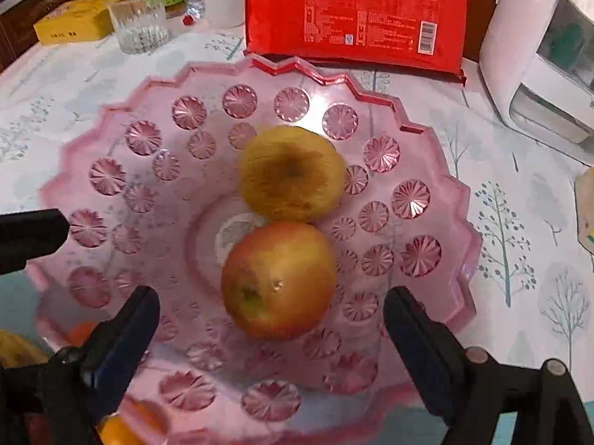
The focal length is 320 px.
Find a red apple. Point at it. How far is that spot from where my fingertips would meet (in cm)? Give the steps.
Where the fingertips would meet: at (274, 288), depth ≈ 12.9 cm
Red apple: at (279, 279), depth ≈ 15.0 cm
Ahead = object depth - fingertip depth = 15.0 - 12.9 = 2.1 cm
Right of the fingertips ≈ 0.3 cm
Down from the fingertips ≈ 0.1 cm
Straight-line distance = sqrt(ahead^2 + right^2 + down^2) = sqrt(2.1^2 + 0.3^2 + 0.1^2) = 2.1 cm
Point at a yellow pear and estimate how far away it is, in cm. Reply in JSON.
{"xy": [293, 172], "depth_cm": 20.1}
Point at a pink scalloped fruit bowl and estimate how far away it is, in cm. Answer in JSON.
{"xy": [106, 177], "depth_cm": 20.7}
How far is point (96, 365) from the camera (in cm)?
6.8
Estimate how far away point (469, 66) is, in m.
0.404
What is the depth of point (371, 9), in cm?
29.7
